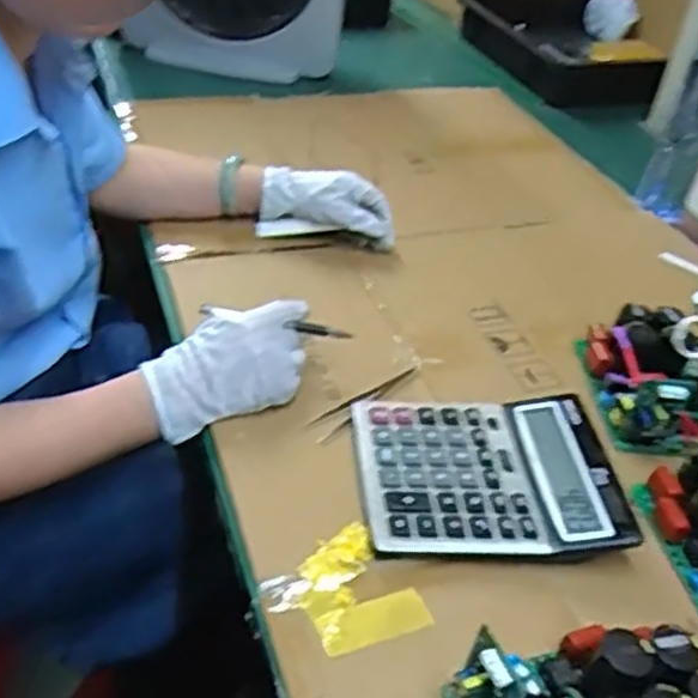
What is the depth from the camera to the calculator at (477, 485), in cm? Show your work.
Opposite edges: (357, 482), (614, 472)
Real size across the view ≈ 19.4 cm
Size in the image = √((614 − 357)² + (482 − 472)²) = 257 px
Focal length ≈ 800 px
Distance = focal length × real size / size in the image = 800 × 19.4 / 257 = 60.4 cm
